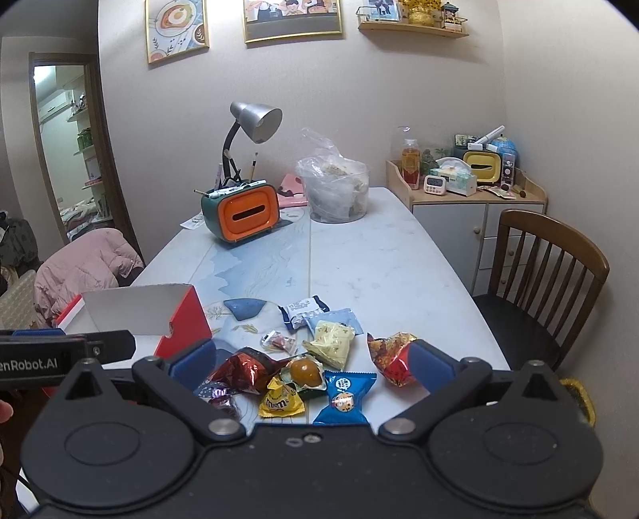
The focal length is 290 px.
**Question:** For this image, determine the depth of point (151, 276).
**Answer:** 71 cm.

**Question:** What's the distance from my viewpoint to point (432, 197)?
**Answer:** 94 cm.

**Question:** What is the depth value of the blue cookie packet at (346, 397)?
**Answer:** 33 cm.

**Question:** What is the distance between the camera and the wooden chair at (547, 272)?
**Answer:** 81 cm.

**Question:** Please report the distance between the lens and point (503, 117).
**Answer:** 101 cm.

